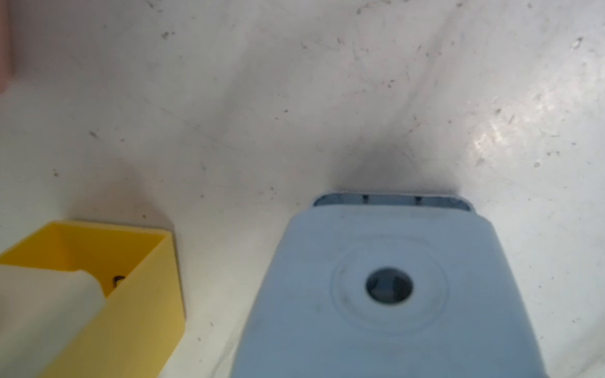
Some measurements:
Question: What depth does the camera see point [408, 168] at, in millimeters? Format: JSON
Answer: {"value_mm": 114}

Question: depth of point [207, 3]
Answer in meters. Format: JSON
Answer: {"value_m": 0.105}

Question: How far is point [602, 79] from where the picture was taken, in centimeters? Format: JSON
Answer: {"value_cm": 8.6}

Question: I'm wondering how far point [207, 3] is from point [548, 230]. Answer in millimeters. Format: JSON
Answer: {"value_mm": 133}

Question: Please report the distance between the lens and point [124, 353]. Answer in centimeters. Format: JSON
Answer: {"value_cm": 12.5}

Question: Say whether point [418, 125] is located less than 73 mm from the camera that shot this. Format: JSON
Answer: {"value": false}

